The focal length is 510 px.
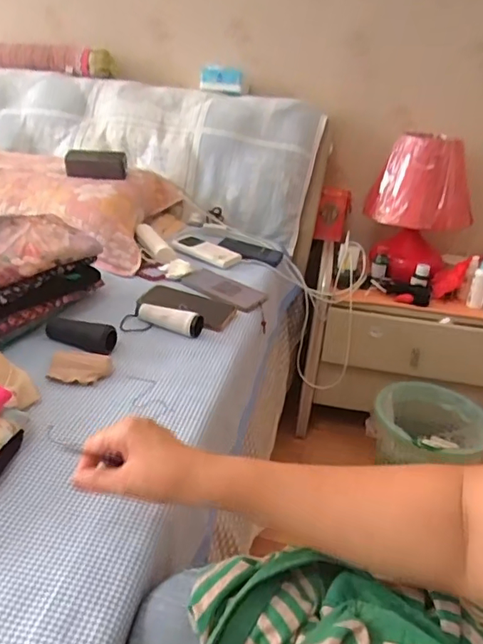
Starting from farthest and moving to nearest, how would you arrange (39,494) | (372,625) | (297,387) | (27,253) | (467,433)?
(297,387) → (467,433) → (27,253) → (39,494) → (372,625)

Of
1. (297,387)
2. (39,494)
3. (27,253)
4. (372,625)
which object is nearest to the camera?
(372,625)

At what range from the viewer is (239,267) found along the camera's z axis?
1.069 metres

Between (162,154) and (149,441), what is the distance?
40.58 inches

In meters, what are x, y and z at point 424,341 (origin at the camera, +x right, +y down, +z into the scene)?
(0.431, 0.046, 1.196)

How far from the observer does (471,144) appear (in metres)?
1.289

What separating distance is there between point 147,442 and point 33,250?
469mm

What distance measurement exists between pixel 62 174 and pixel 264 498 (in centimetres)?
94.8

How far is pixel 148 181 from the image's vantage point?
1.215m

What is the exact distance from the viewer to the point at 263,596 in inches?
16.21

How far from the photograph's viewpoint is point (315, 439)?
4.409 feet

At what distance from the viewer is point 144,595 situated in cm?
45.4

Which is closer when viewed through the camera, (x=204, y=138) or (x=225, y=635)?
(x=225, y=635)

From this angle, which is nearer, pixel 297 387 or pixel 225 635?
pixel 225 635

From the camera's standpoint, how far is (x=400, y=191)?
1202 millimetres

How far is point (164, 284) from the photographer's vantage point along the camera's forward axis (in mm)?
959

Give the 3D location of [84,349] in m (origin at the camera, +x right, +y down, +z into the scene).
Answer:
(-0.231, 0.040, 0.747)

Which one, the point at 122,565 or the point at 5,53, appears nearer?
the point at 122,565

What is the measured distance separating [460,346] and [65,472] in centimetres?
96.2

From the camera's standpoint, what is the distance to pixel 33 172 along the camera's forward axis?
113.8 cm

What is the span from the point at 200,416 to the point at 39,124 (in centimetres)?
101.0

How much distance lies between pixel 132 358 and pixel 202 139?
74.3 cm

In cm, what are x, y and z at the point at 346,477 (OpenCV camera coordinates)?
(8.7, 12.8, 41.9)
